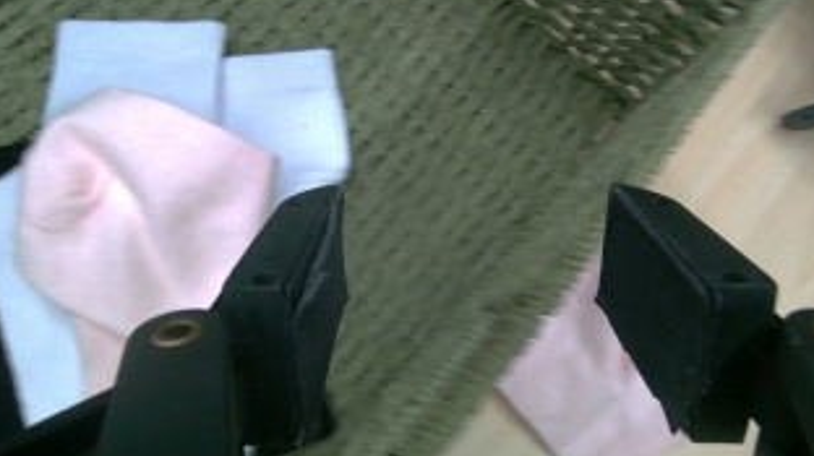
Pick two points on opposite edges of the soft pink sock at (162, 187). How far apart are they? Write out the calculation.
True size ≈ 8.2 cm
Edges: (37, 287), (231, 133)
Size in pixels = √((231 - 37)² + (287 - 133)²) = 248 px
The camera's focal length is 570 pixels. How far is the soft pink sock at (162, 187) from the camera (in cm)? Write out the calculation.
Depth = focal length × true size / size in pixels = 570 × 8.2 / 248 = 18.8 cm
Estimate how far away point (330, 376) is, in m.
0.235
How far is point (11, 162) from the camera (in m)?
0.227
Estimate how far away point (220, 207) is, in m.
0.201
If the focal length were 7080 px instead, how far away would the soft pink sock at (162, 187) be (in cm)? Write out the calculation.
Depth = focal length × true size / size in pixels = 7080 × 8.2 / 248 = 234.1 cm
